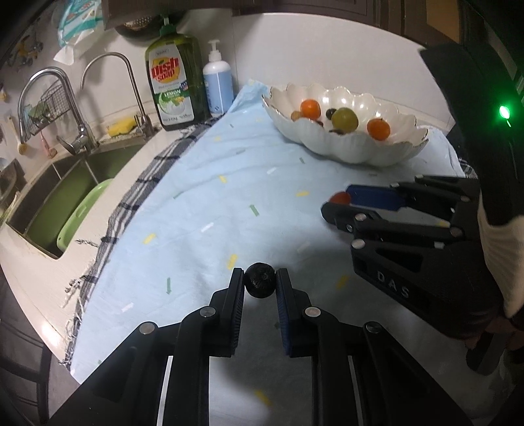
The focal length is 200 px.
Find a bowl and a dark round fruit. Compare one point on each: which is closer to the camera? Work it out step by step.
Bowl: pixel (355, 147), depth ≈ 20.4 cm
Dark round fruit: pixel (259, 277), depth ≈ 12.0 cm
Depths: 12.0 < 20.4
Closer to the camera: dark round fruit
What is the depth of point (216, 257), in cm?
17.7
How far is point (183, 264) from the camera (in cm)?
17.1
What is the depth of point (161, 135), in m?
0.382
